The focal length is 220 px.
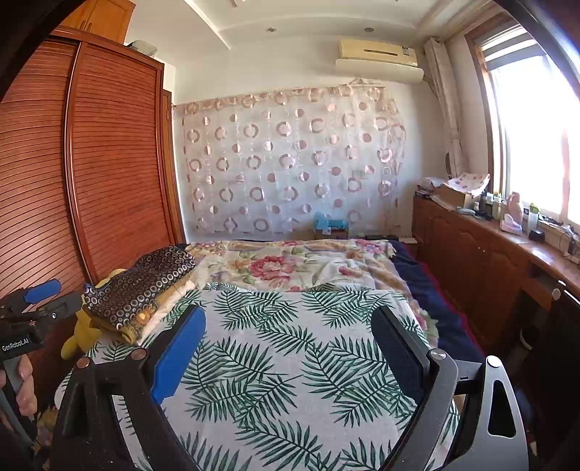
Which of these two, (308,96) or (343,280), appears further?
(308,96)

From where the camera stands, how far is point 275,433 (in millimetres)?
205

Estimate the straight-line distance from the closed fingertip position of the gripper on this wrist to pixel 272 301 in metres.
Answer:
0.36

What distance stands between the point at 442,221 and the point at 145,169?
6.605ft

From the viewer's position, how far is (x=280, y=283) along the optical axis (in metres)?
1.02

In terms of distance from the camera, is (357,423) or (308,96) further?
(308,96)

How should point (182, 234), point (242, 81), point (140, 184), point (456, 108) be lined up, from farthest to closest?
1. point (182, 234)
2. point (242, 81)
3. point (456, 108)
4. point (140, 184)

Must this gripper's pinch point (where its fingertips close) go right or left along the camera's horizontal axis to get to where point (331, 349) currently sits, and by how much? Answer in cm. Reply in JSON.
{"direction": "right", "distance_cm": 6.7}

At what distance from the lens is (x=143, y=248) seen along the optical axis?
1026mm

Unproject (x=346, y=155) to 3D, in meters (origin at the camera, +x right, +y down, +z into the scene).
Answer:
(0.500, -0.803, 1.845)

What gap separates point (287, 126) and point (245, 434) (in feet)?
6.76

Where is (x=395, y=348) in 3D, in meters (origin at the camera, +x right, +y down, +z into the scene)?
(0.046, 0.045, 0.085)

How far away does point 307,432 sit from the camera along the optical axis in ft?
0.67

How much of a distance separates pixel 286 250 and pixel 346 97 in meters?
1.47

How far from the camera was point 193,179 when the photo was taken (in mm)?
2069

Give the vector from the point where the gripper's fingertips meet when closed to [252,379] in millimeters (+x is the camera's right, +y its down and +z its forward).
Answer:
(-57, 158, 160)

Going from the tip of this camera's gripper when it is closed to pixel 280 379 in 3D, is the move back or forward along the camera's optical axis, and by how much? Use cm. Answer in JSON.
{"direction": "forward", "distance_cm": 15.8}

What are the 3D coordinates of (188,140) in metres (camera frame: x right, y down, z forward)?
(-1.013, -1.058, 1.923)

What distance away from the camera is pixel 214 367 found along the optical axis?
1.009ft

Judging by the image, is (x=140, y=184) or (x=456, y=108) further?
(x=456, y=108)

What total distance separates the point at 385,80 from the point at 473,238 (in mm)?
1575

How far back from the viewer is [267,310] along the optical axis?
1.480ft

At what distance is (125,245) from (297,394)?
104.5cm

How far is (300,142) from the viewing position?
6.069ft

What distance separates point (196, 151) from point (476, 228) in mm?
2400

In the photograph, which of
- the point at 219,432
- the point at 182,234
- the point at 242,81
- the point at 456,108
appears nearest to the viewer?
the point at 219,432

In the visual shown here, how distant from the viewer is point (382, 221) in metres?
2.01
